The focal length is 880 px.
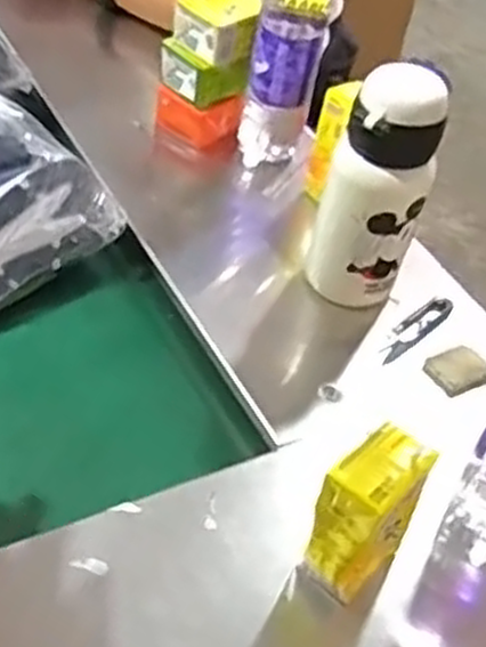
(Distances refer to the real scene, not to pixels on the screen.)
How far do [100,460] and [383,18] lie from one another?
51.74 inches

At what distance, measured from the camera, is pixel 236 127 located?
3.031 feet

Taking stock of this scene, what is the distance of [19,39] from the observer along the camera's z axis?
3.721ft

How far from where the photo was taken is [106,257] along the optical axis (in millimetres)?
844

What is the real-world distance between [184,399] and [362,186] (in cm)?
21.9

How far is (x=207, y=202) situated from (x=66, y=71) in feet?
1.086

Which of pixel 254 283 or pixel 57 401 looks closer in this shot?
pixel 57 401

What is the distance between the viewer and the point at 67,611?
1.795 feet

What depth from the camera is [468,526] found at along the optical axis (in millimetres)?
622

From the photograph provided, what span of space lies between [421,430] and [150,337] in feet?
0.798

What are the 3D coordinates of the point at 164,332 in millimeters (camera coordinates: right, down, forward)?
(-68, 8, 769)

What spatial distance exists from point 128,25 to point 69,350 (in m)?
0.565

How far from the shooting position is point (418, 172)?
27.19 inches

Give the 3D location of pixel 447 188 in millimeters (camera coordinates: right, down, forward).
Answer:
(508, -331, 2285)

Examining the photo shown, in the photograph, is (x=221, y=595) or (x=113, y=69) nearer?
(x=221, y=595)

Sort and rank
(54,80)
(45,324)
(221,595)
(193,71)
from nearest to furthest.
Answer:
(221,595) → (45,324) → (193,71) → (54,80)

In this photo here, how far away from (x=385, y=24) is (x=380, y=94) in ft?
3.830

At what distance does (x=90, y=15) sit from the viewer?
44.95 inches

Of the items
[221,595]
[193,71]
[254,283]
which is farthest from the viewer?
[254,283]

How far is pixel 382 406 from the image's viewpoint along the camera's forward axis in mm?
693

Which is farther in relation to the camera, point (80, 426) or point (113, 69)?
point (113, 69)

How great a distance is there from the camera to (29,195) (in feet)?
2.457

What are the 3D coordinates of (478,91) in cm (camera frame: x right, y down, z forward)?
(67.2, -65.8, 265.9)
